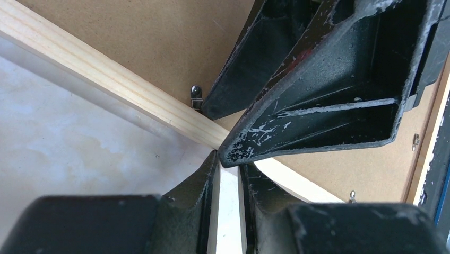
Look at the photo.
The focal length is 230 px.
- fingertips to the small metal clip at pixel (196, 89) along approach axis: 3 centimetres.
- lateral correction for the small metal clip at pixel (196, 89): Left 2 centimetres.
